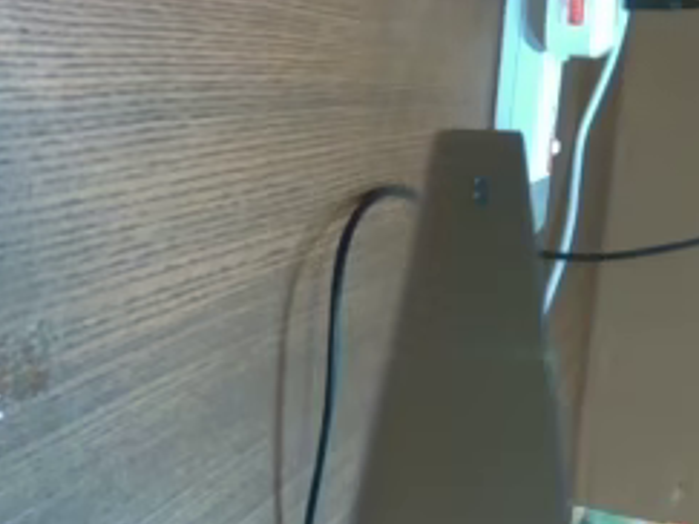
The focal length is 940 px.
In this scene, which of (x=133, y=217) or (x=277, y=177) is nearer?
(x=133, y=217)

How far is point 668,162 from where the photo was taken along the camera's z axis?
0.85m

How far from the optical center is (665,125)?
850 mm

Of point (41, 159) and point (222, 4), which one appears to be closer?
point (41, 159)

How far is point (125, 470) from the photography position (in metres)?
0.25

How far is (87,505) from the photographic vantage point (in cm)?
23.5

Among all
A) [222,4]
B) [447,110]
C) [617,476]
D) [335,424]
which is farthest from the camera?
[617,476]

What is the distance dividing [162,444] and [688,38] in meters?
0.72

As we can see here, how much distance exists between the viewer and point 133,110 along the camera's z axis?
9.22 inches

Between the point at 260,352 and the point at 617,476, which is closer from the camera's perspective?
the point at 260,352

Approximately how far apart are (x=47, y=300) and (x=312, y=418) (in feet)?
0.49

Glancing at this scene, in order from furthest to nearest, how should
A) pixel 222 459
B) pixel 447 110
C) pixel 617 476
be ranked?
pixel 617 476 → pixel 447 110 → pixel 222 459

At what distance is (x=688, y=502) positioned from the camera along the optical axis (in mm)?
919

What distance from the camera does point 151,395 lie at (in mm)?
255

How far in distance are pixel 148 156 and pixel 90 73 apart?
2.9cm

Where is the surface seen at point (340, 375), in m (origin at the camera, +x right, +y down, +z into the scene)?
(-0.003, 0.045, 0.366)

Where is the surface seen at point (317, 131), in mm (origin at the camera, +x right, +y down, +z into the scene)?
(-10, -44, 322)

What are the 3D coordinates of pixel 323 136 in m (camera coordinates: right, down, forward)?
(-0.008, -0.042, 0.327)

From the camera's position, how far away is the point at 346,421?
37.4cm

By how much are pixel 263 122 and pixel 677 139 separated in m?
0.65

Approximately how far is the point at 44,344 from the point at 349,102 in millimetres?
161

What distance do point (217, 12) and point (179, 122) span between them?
0.03 meters

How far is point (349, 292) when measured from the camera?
36.1 centimetres
